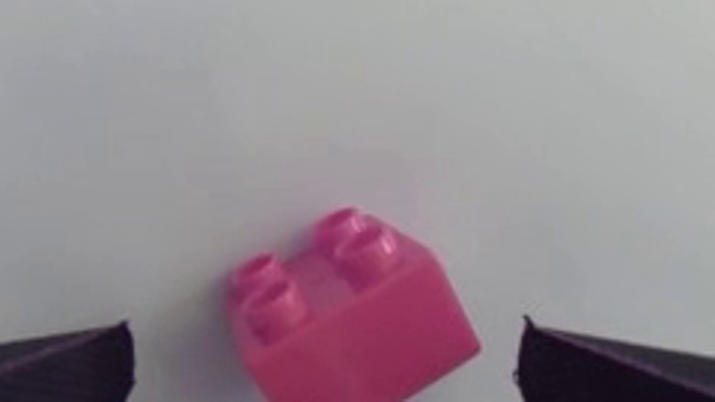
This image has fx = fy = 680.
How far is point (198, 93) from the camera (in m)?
0.120
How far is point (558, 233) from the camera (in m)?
0.141
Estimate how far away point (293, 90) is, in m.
0.124
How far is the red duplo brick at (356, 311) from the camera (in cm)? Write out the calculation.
Actual size ≈ 3.4 cm
Edges: (252, 375), (438, 263)
Apparent size = √((438 − 252)² + (375 − 263)²) = 217 px
Depth = focal length × actual size ÷ apparent size = 680 × 3.4 ÷ 217 = 10.7 cm
